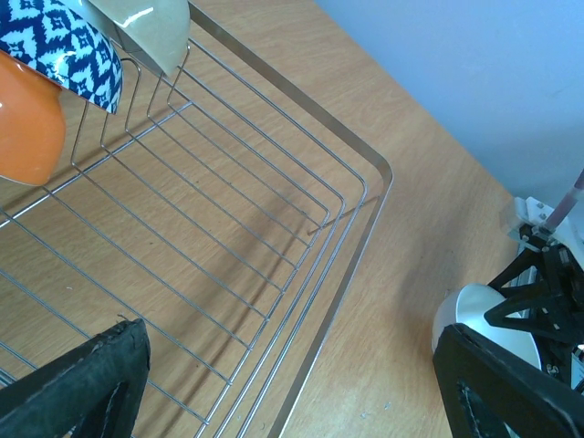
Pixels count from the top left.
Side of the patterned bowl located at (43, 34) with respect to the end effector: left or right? Left.
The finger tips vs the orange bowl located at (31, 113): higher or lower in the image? Lower.
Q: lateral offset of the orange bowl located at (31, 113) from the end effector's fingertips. Left: 14.9 cm.
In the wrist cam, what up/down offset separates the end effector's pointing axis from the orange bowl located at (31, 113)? Up: 3.7 cm.
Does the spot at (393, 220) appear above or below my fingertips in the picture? Above.
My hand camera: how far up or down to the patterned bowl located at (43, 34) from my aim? Up: 7.7 cm.
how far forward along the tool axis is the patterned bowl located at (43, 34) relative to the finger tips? 14.8 cm.
